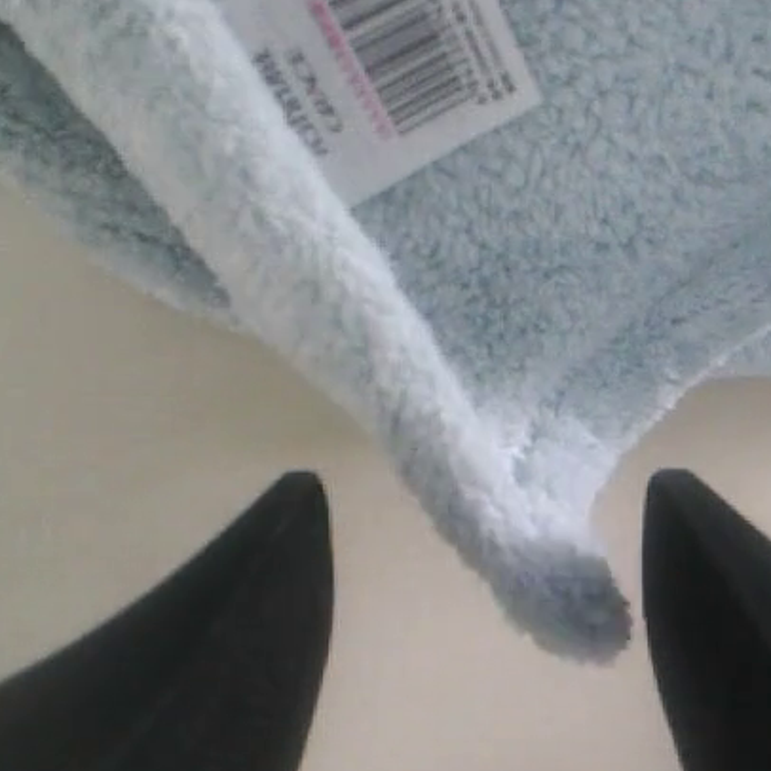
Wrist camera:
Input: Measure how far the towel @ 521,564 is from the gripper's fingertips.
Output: About 0.5 inches.
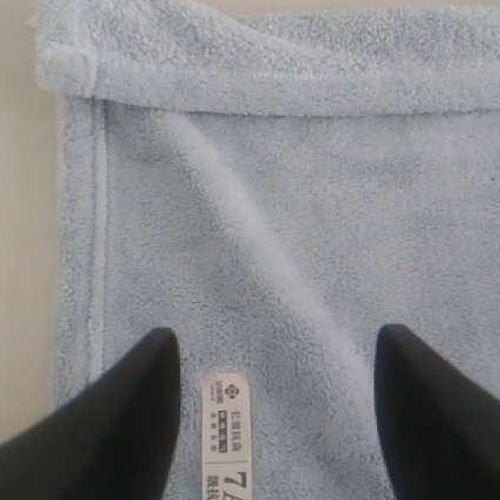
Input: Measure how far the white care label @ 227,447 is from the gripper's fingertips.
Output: About 5.4 inches.
